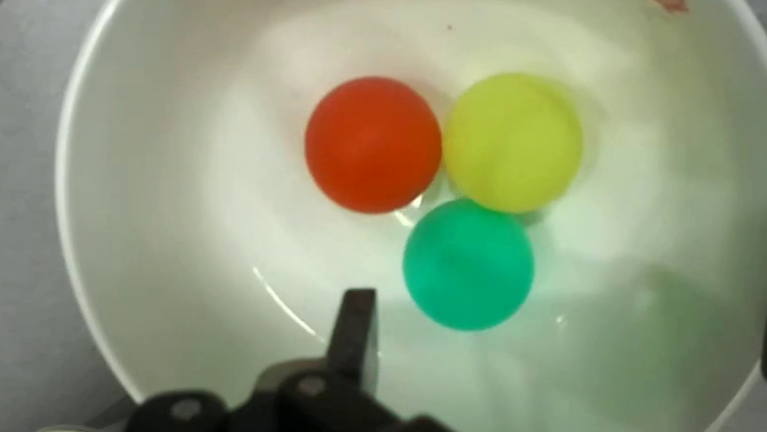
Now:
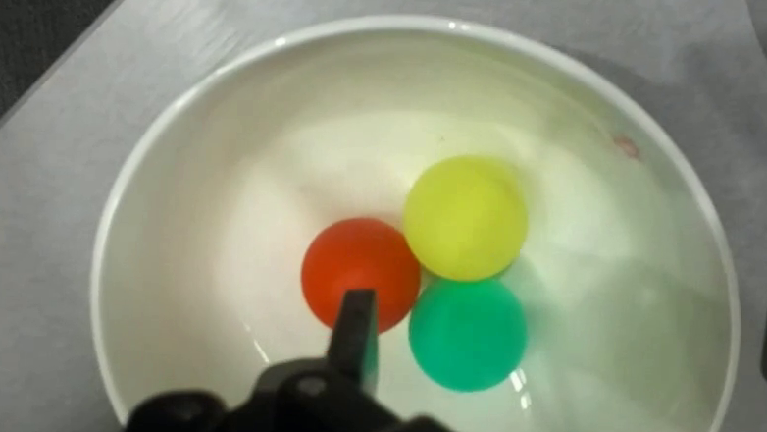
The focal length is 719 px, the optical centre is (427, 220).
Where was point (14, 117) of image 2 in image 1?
out of view
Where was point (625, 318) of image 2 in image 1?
[665, 223]
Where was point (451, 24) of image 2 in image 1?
out of view
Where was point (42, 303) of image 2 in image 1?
[23, 244]
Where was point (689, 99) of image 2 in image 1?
out of view
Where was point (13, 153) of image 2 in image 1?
out of view
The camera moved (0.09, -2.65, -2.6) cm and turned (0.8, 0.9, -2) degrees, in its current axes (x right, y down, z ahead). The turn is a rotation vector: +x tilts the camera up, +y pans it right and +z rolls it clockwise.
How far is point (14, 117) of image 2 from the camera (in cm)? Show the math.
Match in image 1: out of view, so can't triangulate
Depth ≈ 26.5 cm
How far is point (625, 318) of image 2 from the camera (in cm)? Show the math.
Match in image 1: (665, 223)
Lens distortion: small
Corrected for the turn = (665, 223) rotated by (-0.8, -0.9, 2) degrees = (652, 241)
Shift in y = 241 - 318 = -77 px
Pixels from centre = 241 - 220 = 21 px
Depth = (focal length · move down - pixels from centre · move ahead) / shift = (719 · (-2.65) - 21 · (-2.6)) / (-77) = (-1905.35 - (-54.6)) / (-77) = -1850.75 / (-77) = 24.0 cm
